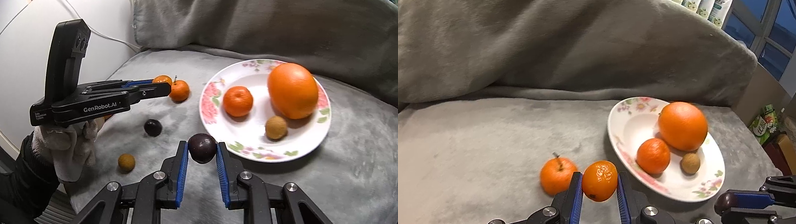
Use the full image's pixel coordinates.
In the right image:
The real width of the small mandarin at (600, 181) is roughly 2 cm.
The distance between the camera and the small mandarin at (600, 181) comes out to 11 cm.
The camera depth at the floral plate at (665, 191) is 16 cm.
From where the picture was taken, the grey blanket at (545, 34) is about 19 cm away.
